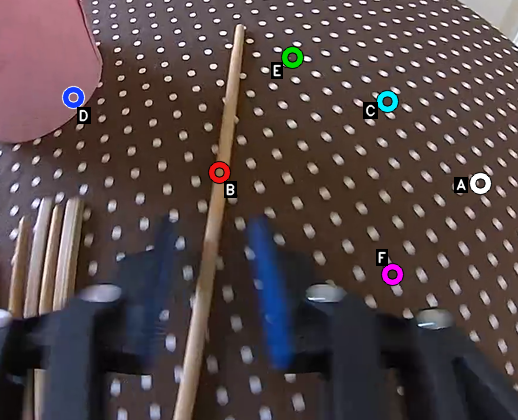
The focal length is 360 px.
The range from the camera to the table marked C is 17.2 cm.
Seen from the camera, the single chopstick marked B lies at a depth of 15.0 cm.
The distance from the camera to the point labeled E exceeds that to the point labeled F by 4.5 cm.
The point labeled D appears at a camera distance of 15.5 cm.
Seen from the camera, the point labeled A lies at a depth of 15.4 cm.
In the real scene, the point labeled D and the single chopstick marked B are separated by 8.3 cm, point to point.
